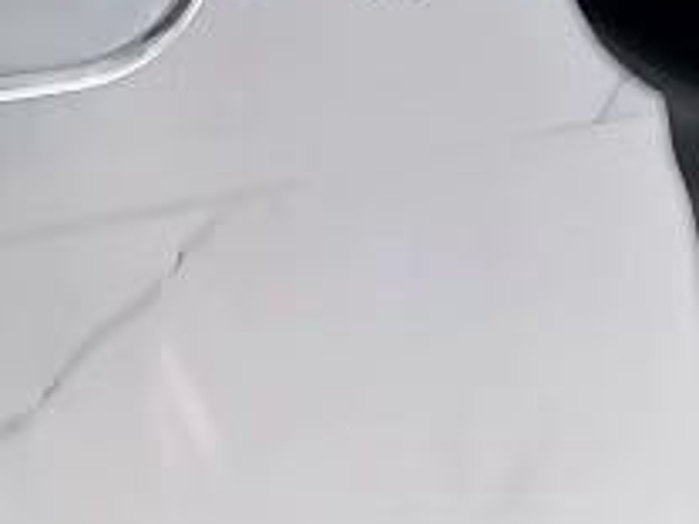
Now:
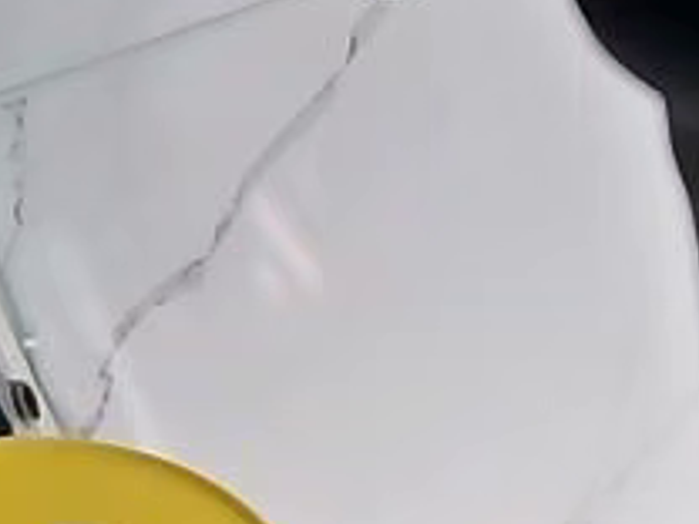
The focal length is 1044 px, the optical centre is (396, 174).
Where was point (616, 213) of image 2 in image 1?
[387, 415]
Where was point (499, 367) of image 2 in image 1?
out of view
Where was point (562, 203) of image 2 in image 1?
[342, 401]
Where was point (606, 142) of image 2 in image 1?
[383, 356]
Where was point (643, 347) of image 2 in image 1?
out of view
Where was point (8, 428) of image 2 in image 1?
out of view
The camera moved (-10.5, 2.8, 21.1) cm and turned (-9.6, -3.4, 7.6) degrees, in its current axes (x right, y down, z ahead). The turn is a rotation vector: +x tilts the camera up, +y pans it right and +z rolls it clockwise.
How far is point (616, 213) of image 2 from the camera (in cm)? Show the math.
In image 1: (387, 415)
Lens distortion: small
Without the rotation = (387, 415) rotated by (9.6, 3.4, -7.6) degrees = (468, 232)
Parallax in x = 468 − 616 = -148 px
Pixels from centre = 468 − 396 = 72 px
Depth = (focal length × move right − pixels from centre × move ahead) ÷ parallax = (1044 × (-10.5) − 72 × 21.1) ÷ (-148) = (-10962 − 1519.2) ÷ (-148) = -12481.2 ÷ (-148) = 84.3 cm
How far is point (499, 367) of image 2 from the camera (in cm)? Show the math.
In image 1: out of view, so can't triangulate
Depth by eye ≈ 86.3 cm
